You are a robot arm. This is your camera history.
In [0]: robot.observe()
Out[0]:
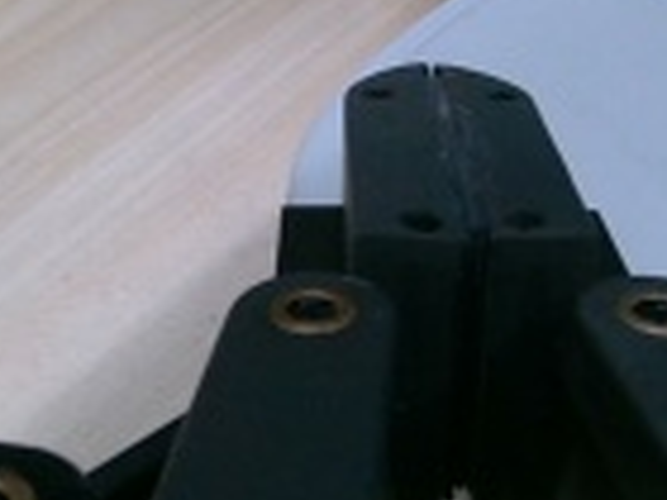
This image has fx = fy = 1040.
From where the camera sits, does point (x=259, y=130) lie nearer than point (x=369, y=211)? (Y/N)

N

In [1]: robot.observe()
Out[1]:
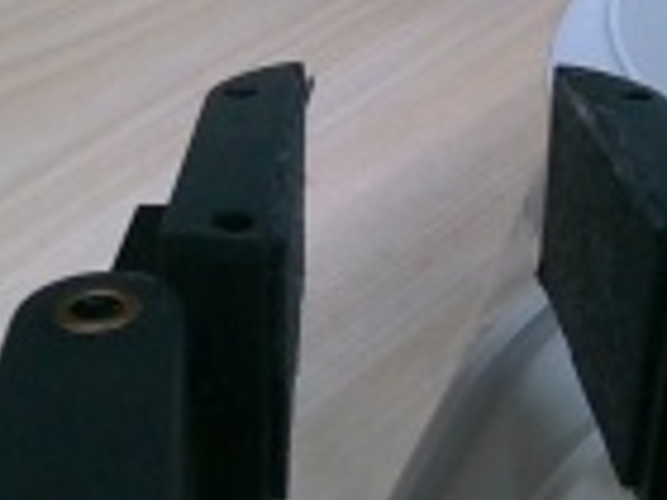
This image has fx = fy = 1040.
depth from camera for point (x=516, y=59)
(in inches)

approximately 11.8 inches

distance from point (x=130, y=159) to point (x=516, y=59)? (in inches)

approximately 4.6 inches

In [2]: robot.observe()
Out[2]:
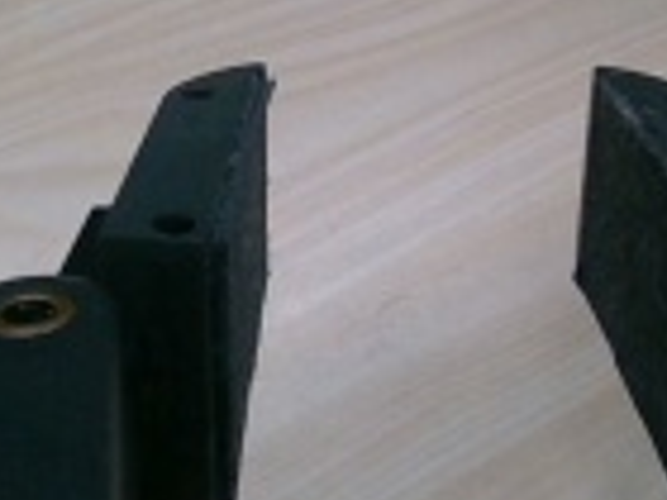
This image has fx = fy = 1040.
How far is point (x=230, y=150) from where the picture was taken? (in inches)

approximately 3.7 inches

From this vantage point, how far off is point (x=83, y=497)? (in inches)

approximately 2.3 inches

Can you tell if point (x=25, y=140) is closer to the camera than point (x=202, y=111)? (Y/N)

N

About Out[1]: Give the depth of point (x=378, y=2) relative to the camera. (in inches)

approximately 12.0 inches

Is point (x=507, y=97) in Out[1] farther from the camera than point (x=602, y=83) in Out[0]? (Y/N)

Y

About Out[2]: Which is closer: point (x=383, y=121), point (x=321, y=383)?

point (x=321, y=383)

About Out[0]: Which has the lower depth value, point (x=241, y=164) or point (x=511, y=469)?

point (x=511, y=469)

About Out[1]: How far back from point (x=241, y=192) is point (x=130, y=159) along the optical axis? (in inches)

approximately 6.9 inches

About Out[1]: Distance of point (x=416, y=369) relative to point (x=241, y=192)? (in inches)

approximately 6.2 inches

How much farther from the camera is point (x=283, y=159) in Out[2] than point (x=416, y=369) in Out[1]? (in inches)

1.6 inches

